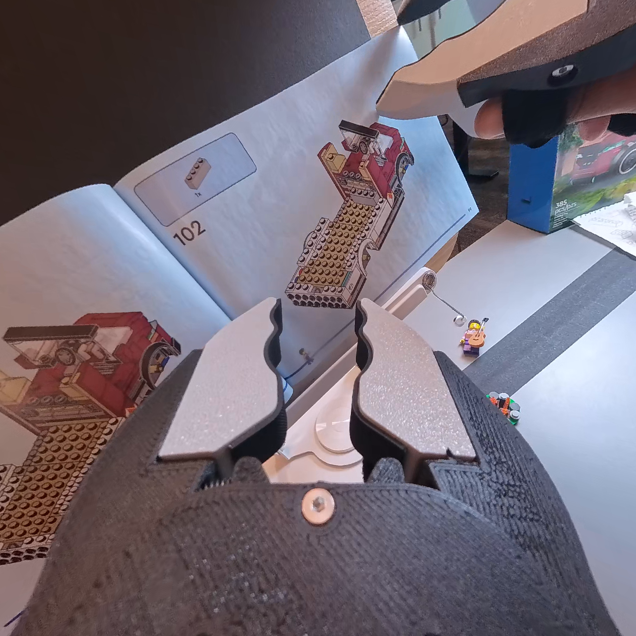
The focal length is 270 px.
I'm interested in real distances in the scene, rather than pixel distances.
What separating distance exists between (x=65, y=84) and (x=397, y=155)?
6.25 inches

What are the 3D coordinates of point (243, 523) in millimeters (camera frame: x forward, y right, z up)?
(47, -13, -36)

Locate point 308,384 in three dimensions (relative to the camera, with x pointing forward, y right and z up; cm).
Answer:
(15.6, -0.5, -3.8)

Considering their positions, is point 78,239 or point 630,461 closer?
point 78,239

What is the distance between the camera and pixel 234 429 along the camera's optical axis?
6.7cm

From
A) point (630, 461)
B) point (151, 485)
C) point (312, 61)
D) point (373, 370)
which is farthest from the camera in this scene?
point (630, 461)

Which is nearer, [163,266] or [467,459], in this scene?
[467,459]

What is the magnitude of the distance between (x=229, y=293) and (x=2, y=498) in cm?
12.2

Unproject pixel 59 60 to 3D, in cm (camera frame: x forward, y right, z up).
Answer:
(10.4, -9.8, 9.7)

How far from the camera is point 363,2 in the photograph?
0.501 ft

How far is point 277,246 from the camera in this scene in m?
0.140

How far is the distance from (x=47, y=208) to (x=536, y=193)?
1.601 feet

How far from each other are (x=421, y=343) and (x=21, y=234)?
0.147 metres

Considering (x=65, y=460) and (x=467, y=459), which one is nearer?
(x=467, y=459)

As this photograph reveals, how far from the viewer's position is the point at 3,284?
98 mm

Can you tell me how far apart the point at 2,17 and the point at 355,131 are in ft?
0.473

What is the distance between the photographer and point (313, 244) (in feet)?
0.488

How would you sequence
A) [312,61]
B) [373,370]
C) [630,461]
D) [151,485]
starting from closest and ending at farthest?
1. [151,485]
2. [373,370]
3. [312,61]
4. [630,461]

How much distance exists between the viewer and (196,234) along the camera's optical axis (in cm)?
12.4

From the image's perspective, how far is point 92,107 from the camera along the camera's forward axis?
0.359 feet

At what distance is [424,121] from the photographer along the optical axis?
17.3 cm

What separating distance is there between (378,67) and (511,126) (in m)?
0.082

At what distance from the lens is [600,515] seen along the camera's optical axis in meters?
0.185
